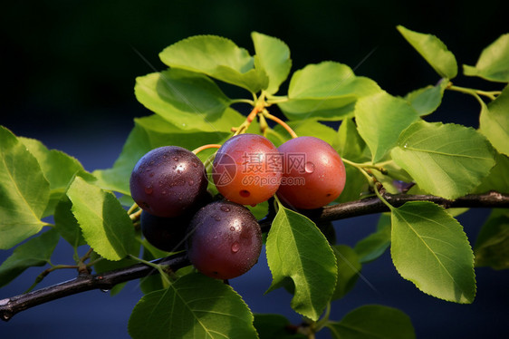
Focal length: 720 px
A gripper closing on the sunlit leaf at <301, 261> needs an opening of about three centimetres.
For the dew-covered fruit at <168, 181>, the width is four centimetres.
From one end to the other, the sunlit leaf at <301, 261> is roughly five centimetres.
